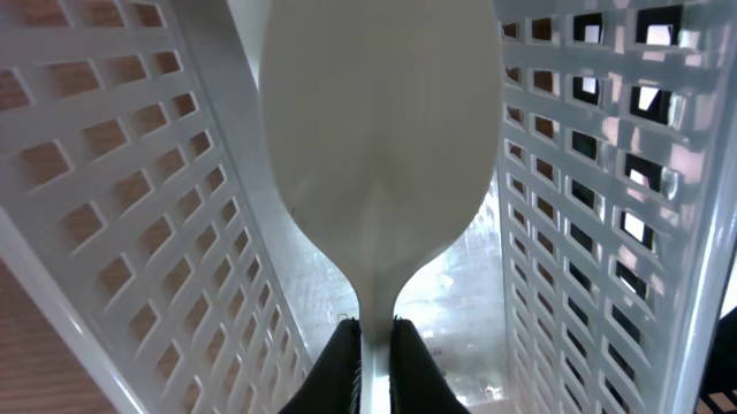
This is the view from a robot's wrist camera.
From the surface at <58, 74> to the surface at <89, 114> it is 0.4 in.
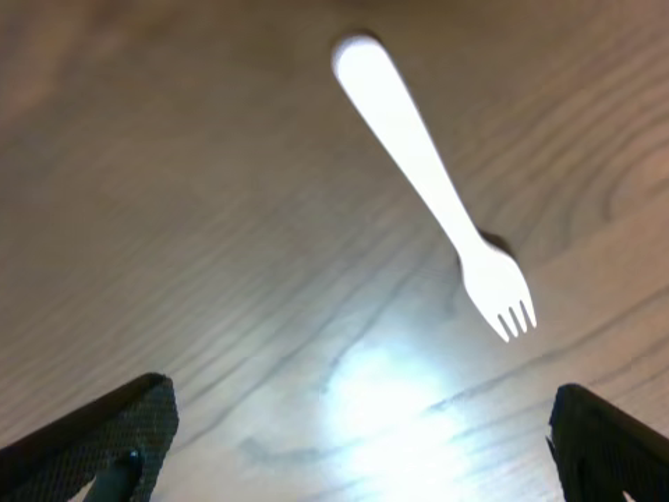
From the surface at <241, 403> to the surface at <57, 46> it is 6.9 in.
